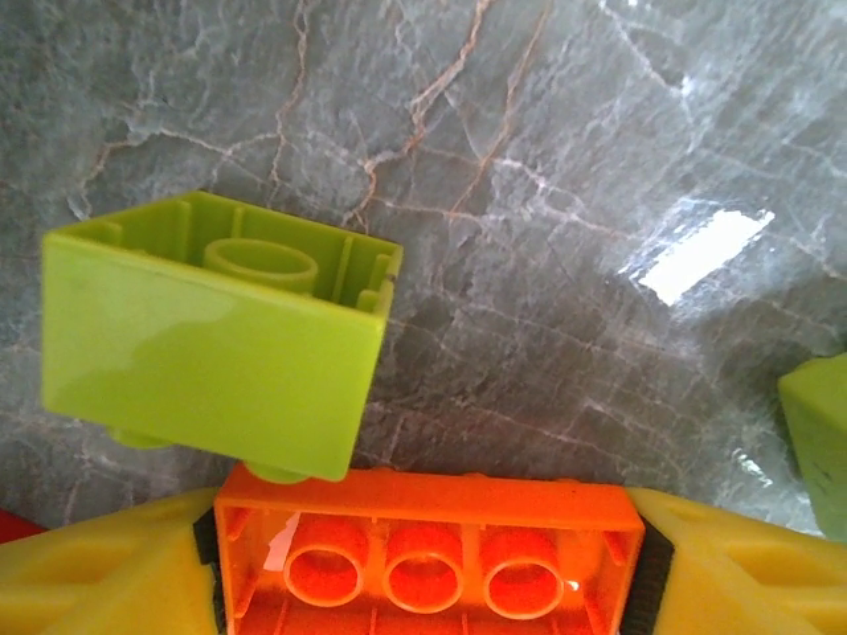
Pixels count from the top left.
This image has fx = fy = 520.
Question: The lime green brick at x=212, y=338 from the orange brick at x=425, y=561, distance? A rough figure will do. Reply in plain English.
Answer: The straight-line distance between the lime green brick at x=212, y=338 and the orange brick at x=425, y=561 is 2 inches.

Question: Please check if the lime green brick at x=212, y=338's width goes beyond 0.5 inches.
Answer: Yes

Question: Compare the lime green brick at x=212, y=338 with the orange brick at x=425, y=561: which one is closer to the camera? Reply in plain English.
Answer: Between the lime green brick at x=212, y=338 and the orange brick at x=425, y=561, the one more in the foreground is the lime green brick.

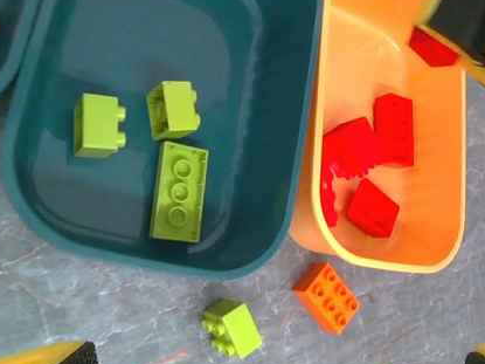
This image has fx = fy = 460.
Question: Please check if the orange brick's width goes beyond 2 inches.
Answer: No

